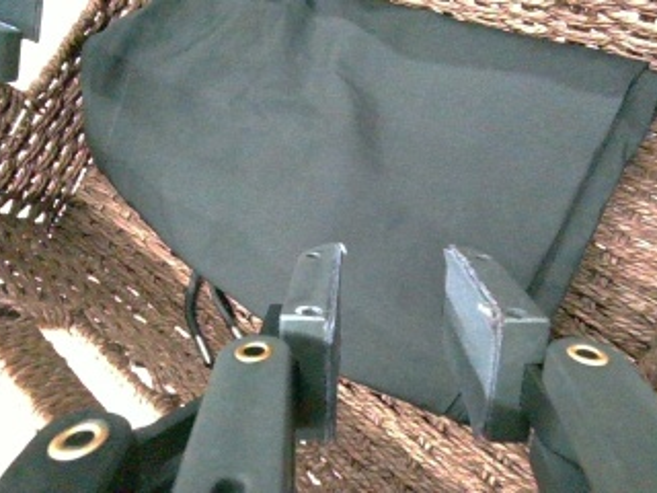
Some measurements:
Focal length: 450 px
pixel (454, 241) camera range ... 188 mm
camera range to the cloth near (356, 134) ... 224 mm
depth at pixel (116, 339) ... 235 mm
